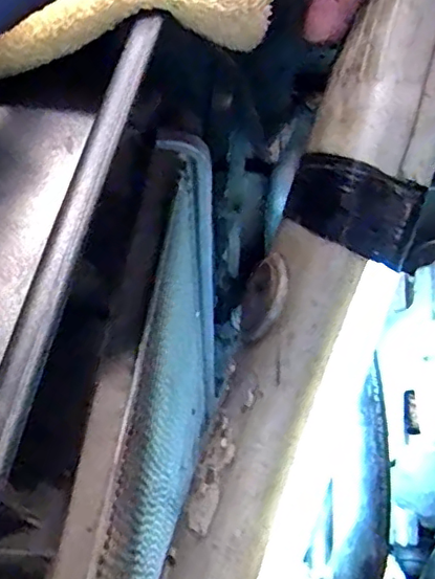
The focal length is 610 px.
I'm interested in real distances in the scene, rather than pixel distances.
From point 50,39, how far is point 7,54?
0.014 meters

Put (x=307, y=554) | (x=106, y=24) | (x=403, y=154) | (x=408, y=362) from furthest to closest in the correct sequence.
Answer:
(x=408, y=362) → (x=307, y=554) → (x=403, y=154) → (x=106, y=24)

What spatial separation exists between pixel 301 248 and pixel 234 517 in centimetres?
9.1

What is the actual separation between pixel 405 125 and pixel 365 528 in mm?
146

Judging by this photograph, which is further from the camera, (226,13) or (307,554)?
(307,554)

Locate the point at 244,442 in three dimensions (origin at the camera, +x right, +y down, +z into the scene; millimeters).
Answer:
(9, 50, 205)

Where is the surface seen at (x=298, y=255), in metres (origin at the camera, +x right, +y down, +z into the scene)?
(0.027, -0.012, 0.208)

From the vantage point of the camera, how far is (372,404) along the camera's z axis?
0.231 meters

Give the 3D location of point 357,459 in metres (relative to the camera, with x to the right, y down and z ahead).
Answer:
(0.052, 0.062, 0.230)

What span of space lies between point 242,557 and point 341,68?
16.8cm

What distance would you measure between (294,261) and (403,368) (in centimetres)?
13.1

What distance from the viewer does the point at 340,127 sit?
207mm

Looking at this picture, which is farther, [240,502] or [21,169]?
[240,502]

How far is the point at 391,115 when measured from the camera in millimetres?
198

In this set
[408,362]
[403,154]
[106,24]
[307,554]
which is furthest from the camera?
[408,362]

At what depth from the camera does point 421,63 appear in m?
0.197

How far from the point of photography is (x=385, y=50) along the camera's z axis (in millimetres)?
201

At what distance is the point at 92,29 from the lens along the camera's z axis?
158 mm

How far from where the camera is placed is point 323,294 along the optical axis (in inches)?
7.81

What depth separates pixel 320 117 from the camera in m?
0.220

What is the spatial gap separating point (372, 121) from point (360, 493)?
0.437 ft

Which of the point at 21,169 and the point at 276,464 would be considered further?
the point at 276,464

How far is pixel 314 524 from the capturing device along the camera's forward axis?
0.750 ft
